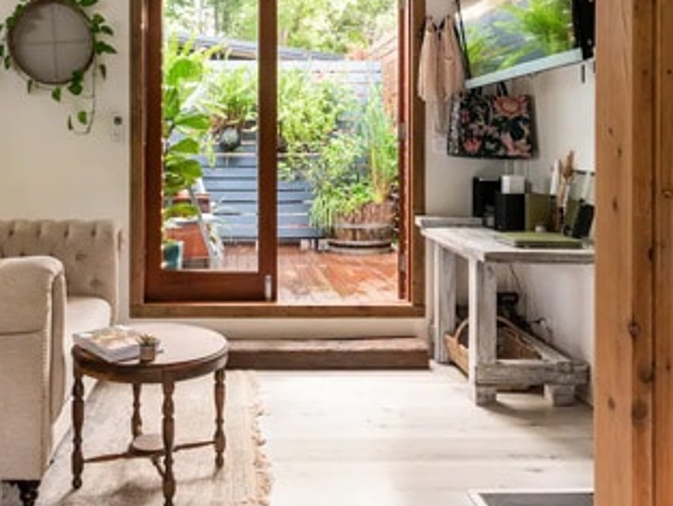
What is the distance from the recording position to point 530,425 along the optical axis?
11.7 feet

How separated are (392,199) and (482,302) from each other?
1.33 metres

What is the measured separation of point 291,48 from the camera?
14.7ft

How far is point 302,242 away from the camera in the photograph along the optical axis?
15.8ft

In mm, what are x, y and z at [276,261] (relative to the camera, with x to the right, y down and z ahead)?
(-379, 46, 4619)

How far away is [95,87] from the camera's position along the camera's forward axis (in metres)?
4.24

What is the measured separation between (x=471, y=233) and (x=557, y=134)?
0.68m

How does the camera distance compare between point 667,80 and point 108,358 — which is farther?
point 108,358

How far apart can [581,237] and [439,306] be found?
1.02 meters

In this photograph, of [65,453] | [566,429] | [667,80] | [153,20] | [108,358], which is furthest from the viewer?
[153,20]

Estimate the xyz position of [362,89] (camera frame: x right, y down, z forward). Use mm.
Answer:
(162, -1049, 4719)

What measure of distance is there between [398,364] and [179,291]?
1382mm

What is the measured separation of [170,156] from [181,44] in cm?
70

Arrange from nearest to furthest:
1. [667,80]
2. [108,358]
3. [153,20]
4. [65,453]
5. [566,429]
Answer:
[667,80]
[108,358]
[65,453]
[566,429]
[153,20]

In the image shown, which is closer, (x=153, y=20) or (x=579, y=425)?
(x=579, y=425)

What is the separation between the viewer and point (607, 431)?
1.65m

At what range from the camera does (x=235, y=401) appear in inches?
146

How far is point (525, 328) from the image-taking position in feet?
14.5

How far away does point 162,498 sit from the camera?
2.68 meters

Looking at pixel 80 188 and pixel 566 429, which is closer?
pixel 566 429

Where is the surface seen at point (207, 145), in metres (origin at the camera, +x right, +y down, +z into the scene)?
(-0.80, -0.67, 4.51)

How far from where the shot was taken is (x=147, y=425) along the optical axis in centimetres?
335

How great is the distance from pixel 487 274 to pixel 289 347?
1.26m
